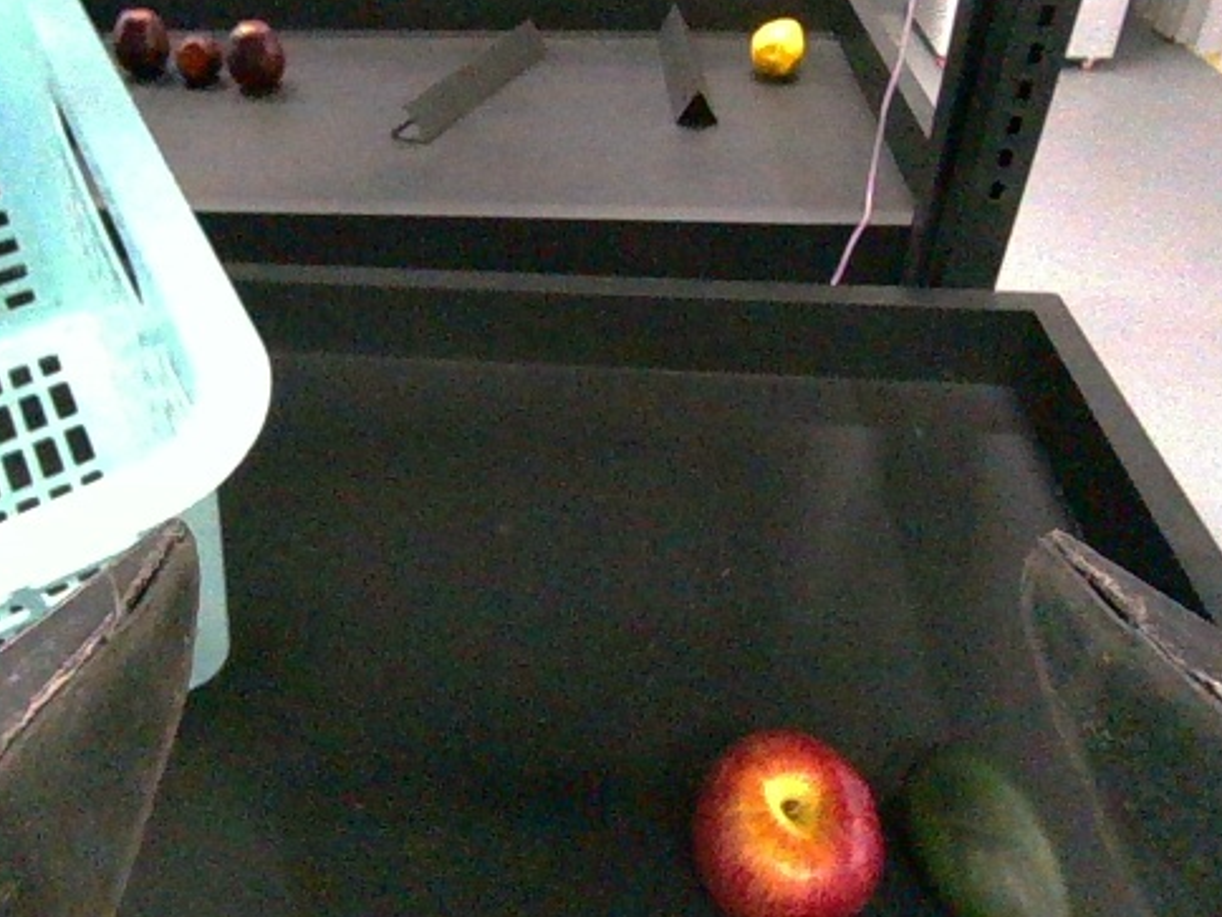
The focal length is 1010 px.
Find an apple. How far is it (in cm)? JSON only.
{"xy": [786, 832], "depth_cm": 42.1}
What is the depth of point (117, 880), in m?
0.083
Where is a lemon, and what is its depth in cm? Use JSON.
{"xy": [776, 44], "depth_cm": 126.4}
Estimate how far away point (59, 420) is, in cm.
44.7
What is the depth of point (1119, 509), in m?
0.593
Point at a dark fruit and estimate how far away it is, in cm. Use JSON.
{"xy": [983, 852], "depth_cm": 42.6}
